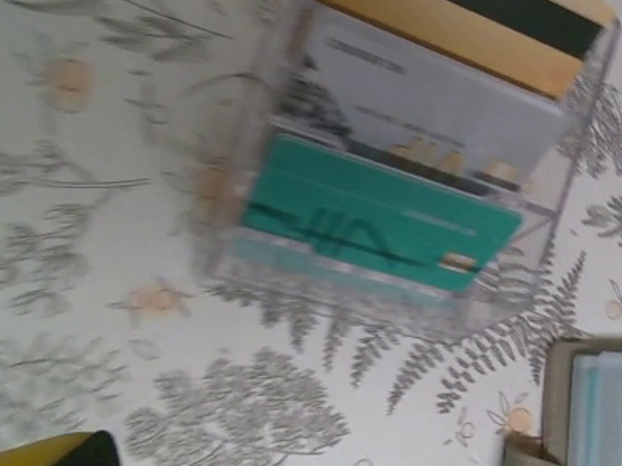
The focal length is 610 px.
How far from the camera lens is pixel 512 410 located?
0.243 meters

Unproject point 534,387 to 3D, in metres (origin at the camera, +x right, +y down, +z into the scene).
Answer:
(0.094, 0.065, 0.246)

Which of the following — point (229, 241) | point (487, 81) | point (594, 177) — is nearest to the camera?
point (487, 81)

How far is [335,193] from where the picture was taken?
0.611 ft

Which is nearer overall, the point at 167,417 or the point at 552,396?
the point at 167,417

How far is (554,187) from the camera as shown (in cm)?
25.2

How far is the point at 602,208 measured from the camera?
10.15 inches

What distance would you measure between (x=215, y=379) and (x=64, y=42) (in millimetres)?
123

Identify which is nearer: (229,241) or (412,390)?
(229,241)

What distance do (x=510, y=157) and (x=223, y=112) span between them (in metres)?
0.101

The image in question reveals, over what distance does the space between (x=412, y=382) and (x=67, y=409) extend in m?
0.121

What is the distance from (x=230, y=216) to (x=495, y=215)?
8.5 cm

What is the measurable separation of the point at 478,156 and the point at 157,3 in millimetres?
122

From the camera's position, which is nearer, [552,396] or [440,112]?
[440,112]

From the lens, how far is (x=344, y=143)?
19.3 centimetres

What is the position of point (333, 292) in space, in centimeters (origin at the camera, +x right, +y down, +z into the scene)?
(0.9, 2.2, 22.4)

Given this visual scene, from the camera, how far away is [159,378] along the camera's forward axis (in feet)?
0.690

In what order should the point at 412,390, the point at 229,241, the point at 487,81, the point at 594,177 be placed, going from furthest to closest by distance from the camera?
the point at 594,177 → the point at 412,390 → the point at 229,241 → the point at 487,81

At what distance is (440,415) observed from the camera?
0.771 feet

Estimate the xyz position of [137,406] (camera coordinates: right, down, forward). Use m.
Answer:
(-0.057, 0.058, 0.209)

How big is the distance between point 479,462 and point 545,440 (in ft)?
0.103

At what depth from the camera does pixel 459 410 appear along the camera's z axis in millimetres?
237

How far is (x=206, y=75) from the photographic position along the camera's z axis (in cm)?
21.8
